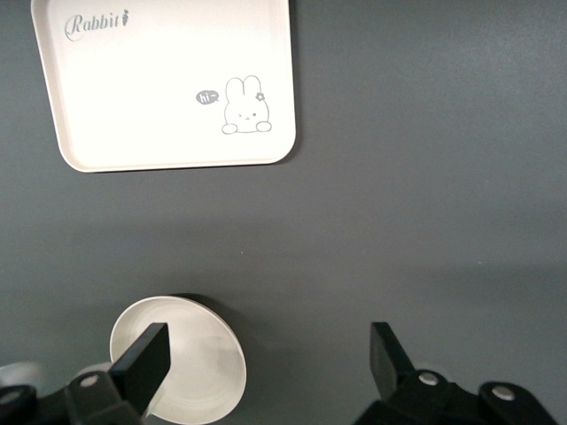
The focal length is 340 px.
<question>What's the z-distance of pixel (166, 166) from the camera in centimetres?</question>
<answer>42.6 centimetres.</answer>
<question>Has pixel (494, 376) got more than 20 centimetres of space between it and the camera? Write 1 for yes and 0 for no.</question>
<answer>1</answer>
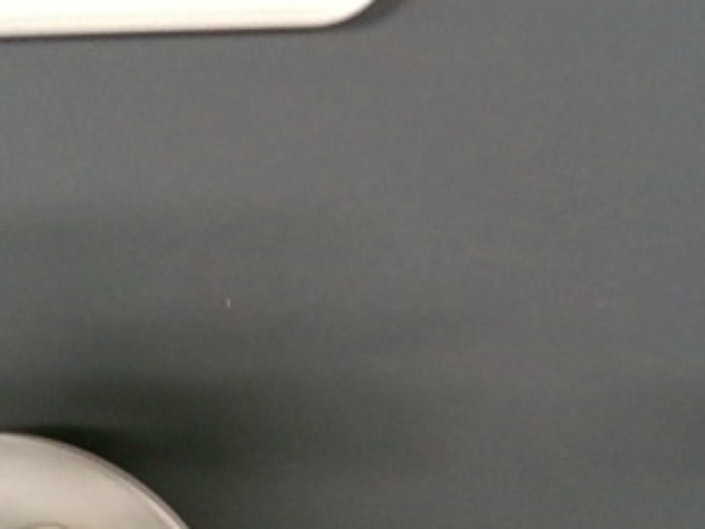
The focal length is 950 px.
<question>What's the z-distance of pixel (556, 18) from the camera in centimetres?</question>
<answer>34.3 centimetres.</answer>
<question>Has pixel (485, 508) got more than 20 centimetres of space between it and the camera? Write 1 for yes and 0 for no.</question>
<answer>1</answer>
